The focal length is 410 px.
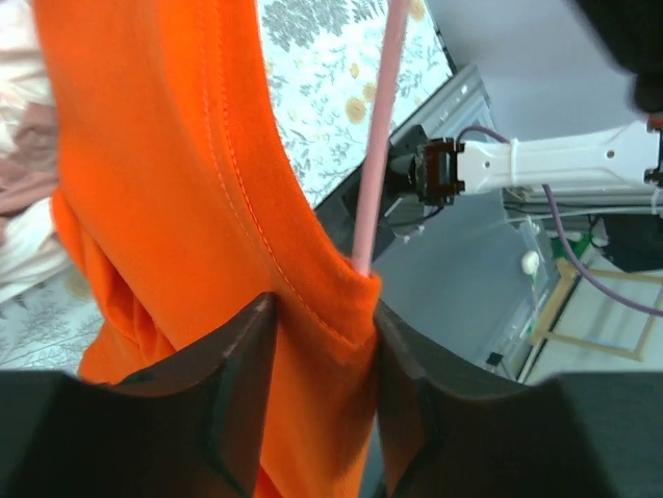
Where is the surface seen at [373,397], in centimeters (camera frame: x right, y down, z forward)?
(1.3, 4.7, 12.8)

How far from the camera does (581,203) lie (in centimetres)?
72.7

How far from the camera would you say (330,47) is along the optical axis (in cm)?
55.5

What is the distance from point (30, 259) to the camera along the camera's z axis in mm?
280

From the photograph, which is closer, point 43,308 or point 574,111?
point 43,308

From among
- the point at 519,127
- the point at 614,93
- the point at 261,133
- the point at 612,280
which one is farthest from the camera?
the point at 612,280

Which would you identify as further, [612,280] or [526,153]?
[612,280]

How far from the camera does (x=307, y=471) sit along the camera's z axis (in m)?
0.14

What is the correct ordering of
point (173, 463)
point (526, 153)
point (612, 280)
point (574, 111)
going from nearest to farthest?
1. point (173, 463)
2. point (526, 153)
3. point (574, 111)
4. point (612, 280)

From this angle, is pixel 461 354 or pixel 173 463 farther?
pixel 461 354

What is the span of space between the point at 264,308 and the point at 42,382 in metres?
0.09

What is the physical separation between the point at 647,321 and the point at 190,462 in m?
2.72

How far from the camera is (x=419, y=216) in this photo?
2.224 ft

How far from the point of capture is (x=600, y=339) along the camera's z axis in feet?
7.35

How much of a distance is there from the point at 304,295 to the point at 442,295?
25.74 inches

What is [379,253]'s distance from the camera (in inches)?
25.01

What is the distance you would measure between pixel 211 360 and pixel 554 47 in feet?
2.46

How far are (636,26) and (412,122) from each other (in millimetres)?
611

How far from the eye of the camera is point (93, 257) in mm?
280

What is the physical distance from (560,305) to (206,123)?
2.80 m

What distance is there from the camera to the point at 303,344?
13.1 centimetres

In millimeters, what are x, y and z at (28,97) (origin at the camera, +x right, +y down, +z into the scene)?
(-248, -124, 326)

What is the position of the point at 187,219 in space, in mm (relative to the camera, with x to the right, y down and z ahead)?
(-62, -13, 175)
